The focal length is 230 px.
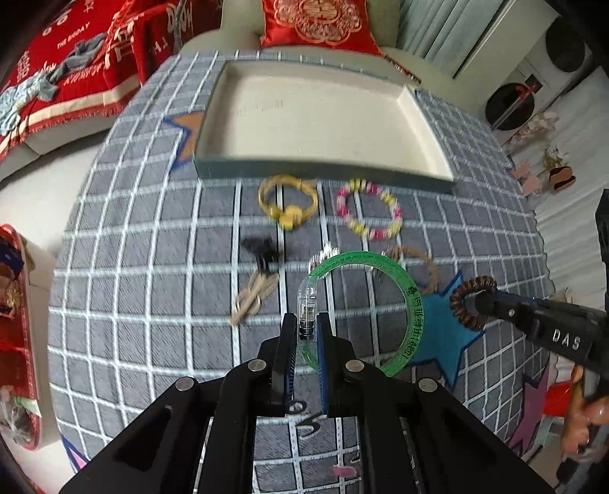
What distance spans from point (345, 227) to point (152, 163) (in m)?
0.22

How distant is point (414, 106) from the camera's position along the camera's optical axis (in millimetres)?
274

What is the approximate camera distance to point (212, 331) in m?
0.17

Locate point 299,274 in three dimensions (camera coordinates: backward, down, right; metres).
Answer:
(-0.195, 0.012, -0.006)

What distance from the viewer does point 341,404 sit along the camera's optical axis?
61mm

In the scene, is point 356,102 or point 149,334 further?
point 356,102

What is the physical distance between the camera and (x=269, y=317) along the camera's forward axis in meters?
0.18

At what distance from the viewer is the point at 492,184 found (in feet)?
1.00

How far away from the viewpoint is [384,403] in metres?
0.06

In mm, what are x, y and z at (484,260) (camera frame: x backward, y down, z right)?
(-245, 1, 234)

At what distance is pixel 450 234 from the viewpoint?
243mm

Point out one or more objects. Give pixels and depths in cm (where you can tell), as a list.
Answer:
- tan hairpin [253,296]: 18.2 cm
- pink-and-yellow beaded bracelet [369,209]
- black hair clip [261,251]: 19.5 cm
- gray checked cloth [152,266]: 17.3 cm
- green bangle [409,300]
- tray [324,167]: 19.8 cm

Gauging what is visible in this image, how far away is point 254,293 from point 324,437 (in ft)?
0.45

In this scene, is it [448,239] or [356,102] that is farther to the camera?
[356,102]

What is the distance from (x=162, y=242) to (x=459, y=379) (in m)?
0.33

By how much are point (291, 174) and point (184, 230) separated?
0.360 feet

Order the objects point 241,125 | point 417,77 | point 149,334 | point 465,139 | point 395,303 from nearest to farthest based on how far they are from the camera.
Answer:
point 149,334 < point 395,303 < point 241,125 < point 465,139 < point 417,77

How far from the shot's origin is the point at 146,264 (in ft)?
0.56
